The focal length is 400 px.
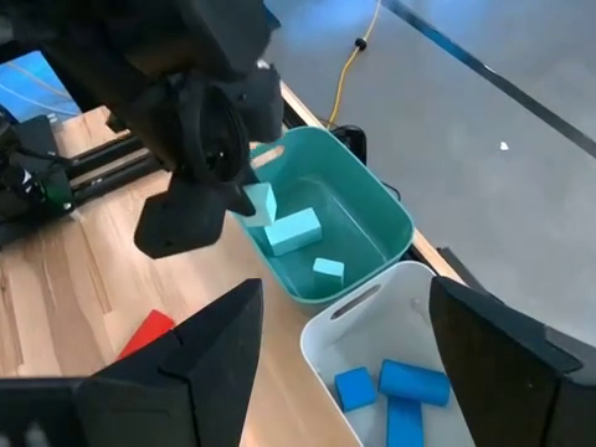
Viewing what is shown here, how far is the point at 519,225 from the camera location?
143.8 cm

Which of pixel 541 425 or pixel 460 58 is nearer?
pixel 541 425

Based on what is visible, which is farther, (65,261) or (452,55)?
(452,55)

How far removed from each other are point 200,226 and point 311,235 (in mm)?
208

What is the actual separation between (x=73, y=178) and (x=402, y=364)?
1.598 feet

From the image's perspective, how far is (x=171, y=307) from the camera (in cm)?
45.3

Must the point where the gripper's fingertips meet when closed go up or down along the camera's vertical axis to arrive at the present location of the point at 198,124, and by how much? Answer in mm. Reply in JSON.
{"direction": "up", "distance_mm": 78}

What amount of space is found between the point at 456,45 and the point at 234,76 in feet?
7.159

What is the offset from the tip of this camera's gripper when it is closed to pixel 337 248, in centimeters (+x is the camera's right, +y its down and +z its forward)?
(3.1, 1.1, 36.1)

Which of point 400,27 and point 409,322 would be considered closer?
point 409,322

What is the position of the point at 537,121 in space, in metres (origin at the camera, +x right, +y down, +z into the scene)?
(1.047, -0.448, 1.708)

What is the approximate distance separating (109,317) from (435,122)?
64.62 inches

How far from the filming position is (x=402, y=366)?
1.215ft

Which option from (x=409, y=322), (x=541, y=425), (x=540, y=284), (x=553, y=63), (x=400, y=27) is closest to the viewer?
(x=541, y=425)

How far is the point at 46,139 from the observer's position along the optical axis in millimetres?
581

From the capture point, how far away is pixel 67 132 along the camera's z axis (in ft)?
2.056

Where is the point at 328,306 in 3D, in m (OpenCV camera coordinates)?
(0.029, 0.076, 0.371)

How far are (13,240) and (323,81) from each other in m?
1.715

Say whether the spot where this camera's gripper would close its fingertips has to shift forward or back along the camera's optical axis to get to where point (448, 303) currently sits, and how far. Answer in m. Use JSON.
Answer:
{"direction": "back", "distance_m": 0.018}

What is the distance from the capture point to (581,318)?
1232 millimetres

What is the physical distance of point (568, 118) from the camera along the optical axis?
1.701 meters

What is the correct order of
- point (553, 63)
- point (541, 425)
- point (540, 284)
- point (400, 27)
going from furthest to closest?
point (400, 27), point (553, 63), point (540, 284), point (541, 425)

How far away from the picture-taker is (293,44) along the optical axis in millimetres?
2178

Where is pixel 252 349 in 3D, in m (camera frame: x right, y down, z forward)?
(-0.010, 0.029, 0.093)

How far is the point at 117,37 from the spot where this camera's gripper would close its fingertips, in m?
0.199

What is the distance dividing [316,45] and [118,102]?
2.119m

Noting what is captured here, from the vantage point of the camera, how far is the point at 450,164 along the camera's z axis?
63.87 inches
